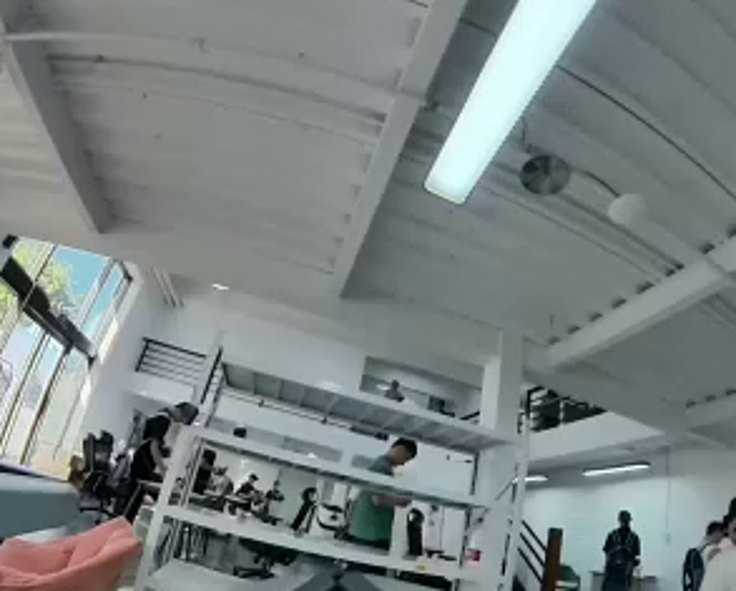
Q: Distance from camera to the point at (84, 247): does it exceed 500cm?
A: No
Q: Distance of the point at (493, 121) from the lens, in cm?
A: 132cm
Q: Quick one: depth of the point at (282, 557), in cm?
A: 306cm
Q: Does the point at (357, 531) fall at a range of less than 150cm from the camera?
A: No
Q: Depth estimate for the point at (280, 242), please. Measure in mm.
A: 2706mm
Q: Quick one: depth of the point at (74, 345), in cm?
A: 553cm
